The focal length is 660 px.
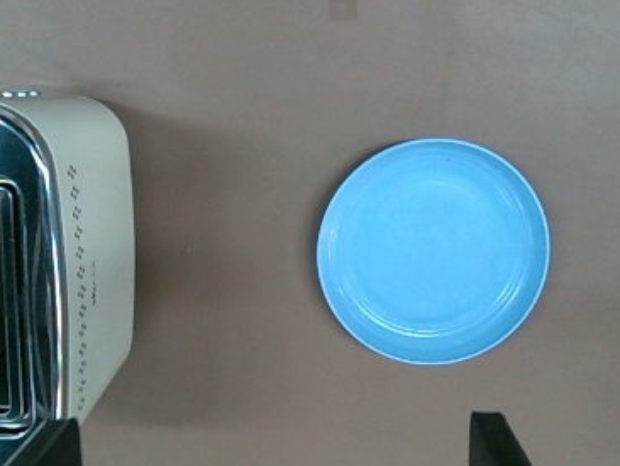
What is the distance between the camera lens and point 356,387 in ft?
2.003

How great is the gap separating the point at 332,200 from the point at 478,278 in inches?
5.84

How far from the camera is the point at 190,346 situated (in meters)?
0.601

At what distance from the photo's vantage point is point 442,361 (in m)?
0.583

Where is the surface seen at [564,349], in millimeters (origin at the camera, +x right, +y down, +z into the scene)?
(233, 106, 604)

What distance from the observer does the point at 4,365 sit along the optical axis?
1.542 feet

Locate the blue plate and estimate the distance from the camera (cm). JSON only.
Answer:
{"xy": [432, 251], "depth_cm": 57.5}

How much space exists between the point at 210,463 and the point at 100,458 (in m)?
0.102

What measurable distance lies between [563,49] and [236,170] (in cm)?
29.8

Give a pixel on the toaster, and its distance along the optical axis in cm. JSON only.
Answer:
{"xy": [27, 258], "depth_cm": 39.6}

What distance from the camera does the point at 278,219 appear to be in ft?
1.887

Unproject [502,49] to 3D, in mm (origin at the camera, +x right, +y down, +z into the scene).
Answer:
(163, -155, 543)

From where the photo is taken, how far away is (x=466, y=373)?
608 millimetres

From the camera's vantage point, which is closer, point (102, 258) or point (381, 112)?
point (102, 258)

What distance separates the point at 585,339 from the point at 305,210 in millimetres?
282

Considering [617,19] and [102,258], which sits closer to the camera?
[102,258]

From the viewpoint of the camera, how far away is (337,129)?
0.558 meters

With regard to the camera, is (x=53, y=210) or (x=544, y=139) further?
(x=544, y=139)

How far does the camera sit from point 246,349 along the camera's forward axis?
0.602 m
